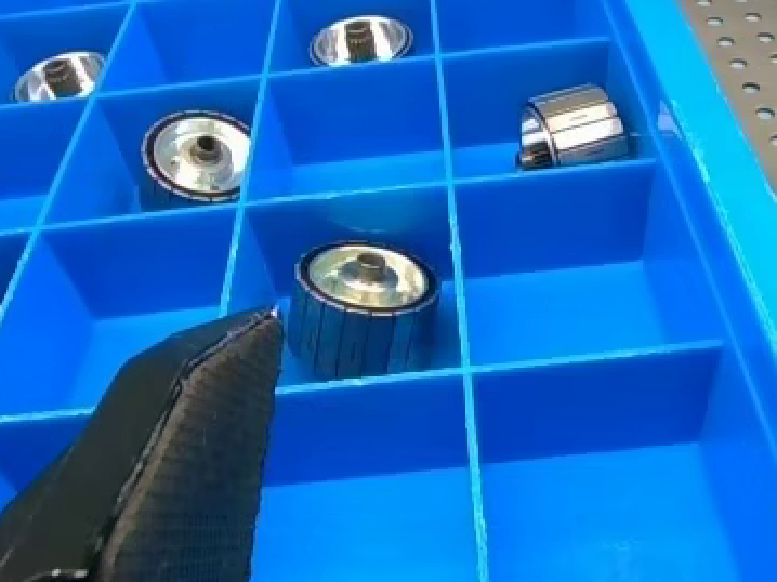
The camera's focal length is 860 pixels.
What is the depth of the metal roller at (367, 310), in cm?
20.6
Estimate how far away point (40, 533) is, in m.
0.062
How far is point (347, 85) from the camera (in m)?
0.269
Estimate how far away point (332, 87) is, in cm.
26.9
